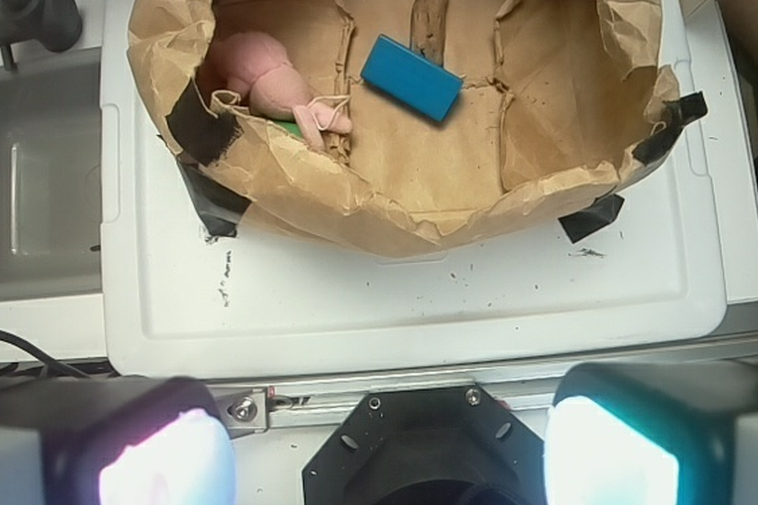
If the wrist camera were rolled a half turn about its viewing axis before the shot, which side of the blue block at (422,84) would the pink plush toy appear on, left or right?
right
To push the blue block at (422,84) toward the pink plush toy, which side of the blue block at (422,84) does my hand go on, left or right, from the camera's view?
right
